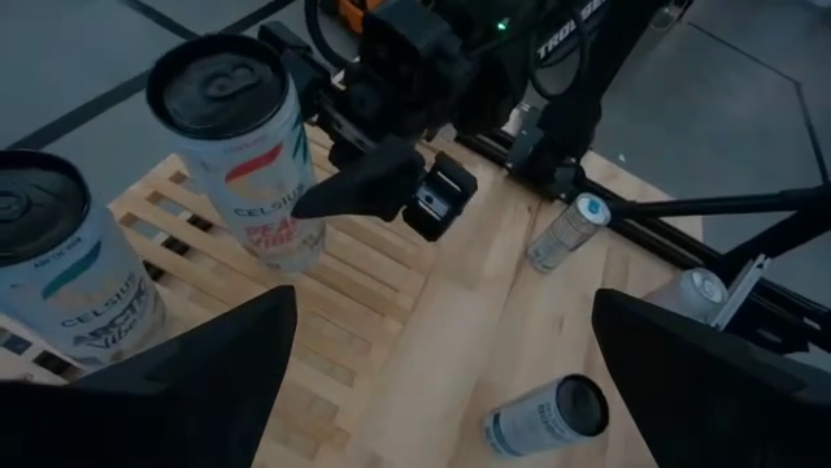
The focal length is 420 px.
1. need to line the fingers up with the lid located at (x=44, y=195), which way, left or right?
For the lid located at (x=44, y=195), it's left.
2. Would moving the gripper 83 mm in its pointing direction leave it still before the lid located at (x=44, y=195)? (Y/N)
N
